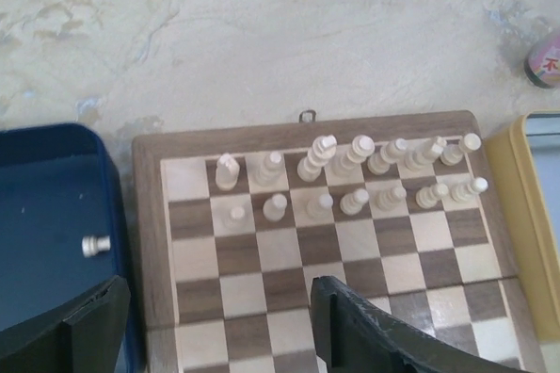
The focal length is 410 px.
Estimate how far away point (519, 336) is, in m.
0.304
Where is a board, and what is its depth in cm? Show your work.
Location: (424, 260)
Opposite edges: (144, 294), (513, 263)
Size in the image = sqrt((513 - 144)**2 + (294 - 263)**2) = 370 px
Physical size ~ 28.4 cm
Distance = focal length * physical size / size in the image = 410 * 28.4 / 370 = 31.5 cm
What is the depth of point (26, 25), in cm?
34.6
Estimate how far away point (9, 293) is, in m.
0.293
